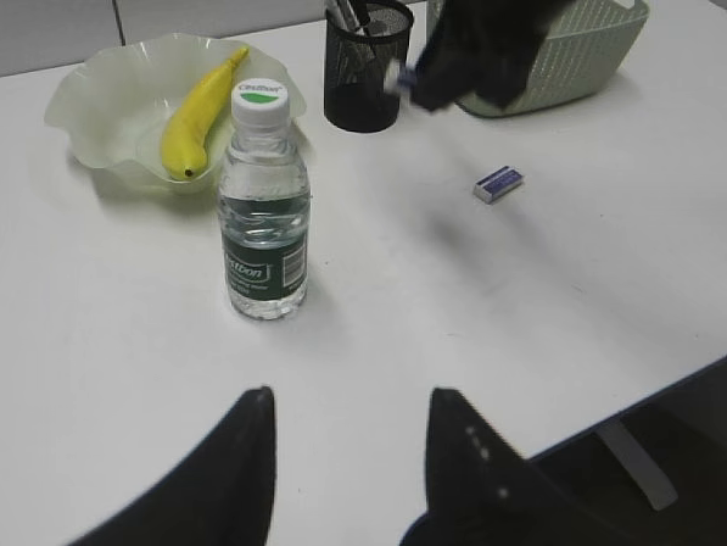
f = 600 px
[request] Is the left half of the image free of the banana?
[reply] No
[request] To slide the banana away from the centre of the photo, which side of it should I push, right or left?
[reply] Right
